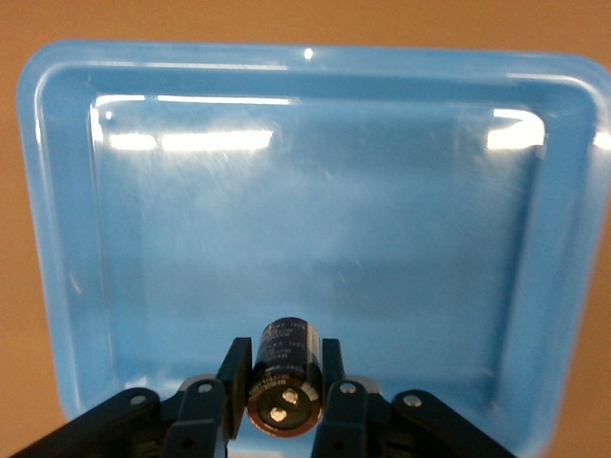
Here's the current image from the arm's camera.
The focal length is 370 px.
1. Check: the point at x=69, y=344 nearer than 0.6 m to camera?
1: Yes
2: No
1
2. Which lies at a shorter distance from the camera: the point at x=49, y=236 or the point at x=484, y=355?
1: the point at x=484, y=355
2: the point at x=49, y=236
2
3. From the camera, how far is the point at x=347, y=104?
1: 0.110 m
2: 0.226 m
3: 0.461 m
2
